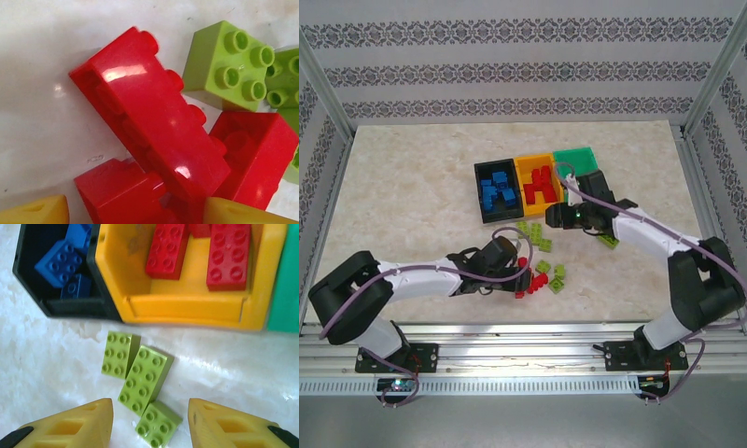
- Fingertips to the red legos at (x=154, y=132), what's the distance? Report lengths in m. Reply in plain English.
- The gap is 0.031 m.
